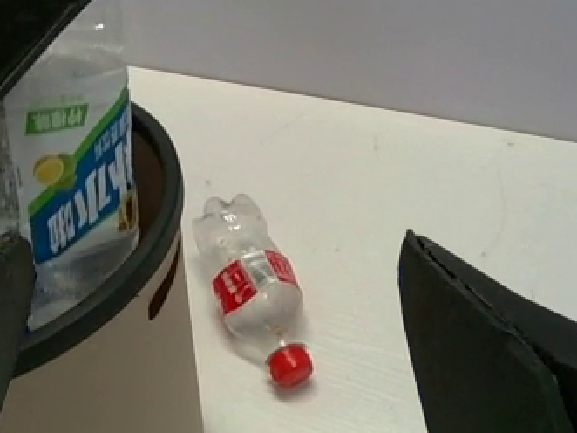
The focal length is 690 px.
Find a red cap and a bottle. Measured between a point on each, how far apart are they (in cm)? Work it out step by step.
Red cap: at (290, 365), depth ≈ 48.1 cm
Bottle: at (255, 287), depth ≈ 50.6 cm
Difference in the image plane ≈ 5.7 cm
Depth difference = 50.6 − 48.1 = 2.5 cm
Straight-line distance = √(difference in the image plane² + depth difference²) = √(5.7² + 2.5²) = 6.2 cm
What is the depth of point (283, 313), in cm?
50.5
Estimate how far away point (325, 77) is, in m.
0.754
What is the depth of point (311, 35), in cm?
72.8
